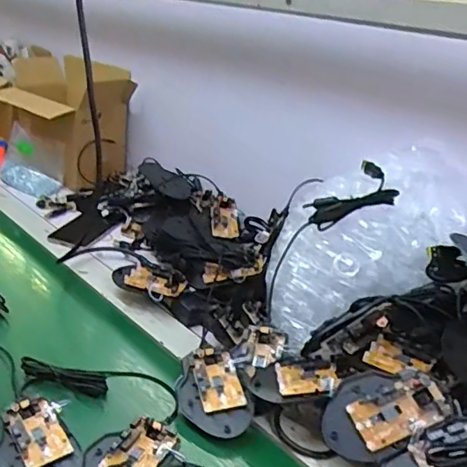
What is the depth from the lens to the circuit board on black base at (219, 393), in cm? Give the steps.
Edges: (214, 347), (214, 437)
True size across the view: about 9.5 cm
Size in pixels = 437 - 347 = 90 px
Focal length: about 540 px
Distance = focal length * true size / size in pixels = 540 * 9.5 / 90 = 57.0 cm
